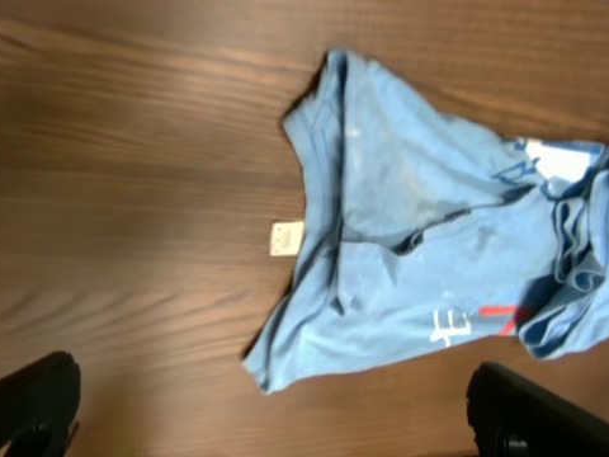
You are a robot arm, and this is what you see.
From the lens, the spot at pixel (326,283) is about 31.0 cm away.
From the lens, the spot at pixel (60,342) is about 27.8 cm away.
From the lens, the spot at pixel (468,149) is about 30.1 cm away.
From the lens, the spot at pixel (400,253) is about 29.8 cm away.
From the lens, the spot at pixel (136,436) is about 32.6 cm away.
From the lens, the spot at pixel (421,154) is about 29.4 cm away.
